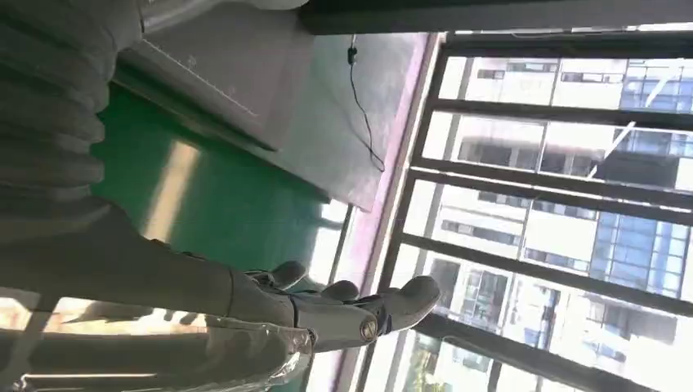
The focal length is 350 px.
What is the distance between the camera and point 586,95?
2.46 meters

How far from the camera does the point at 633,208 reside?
2348 mm

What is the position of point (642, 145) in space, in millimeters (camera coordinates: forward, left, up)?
(2344, -1981, 354)

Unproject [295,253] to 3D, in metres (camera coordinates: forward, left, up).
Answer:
(0.639, 0.093, -0.099)

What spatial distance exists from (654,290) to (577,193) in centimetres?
73.8

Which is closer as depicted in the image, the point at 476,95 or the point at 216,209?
the point at 216,209

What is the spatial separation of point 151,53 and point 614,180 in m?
2.92

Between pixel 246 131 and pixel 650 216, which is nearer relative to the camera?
pixel 246 131

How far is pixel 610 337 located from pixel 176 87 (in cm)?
261.3

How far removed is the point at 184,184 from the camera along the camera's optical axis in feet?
1.33

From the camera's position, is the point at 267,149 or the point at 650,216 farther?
the point at 650,216

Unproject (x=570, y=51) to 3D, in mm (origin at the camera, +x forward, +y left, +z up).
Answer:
(2482, -1586, 1042)

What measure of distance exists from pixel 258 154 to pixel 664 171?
2.85 metres

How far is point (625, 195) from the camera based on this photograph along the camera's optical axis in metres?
2.37

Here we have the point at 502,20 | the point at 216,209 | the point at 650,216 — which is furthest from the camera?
the point at 650,216

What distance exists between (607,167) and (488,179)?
0.78m

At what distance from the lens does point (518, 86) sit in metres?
2.64

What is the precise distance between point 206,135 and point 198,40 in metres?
0.13

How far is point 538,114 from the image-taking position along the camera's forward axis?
2590 mm

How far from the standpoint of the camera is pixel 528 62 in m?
2.61

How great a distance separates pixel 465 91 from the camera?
2807 millimetres

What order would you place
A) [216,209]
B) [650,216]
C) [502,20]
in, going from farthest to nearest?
[650,216] → [216,209] → [502,20]

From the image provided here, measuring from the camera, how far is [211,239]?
0.46 m
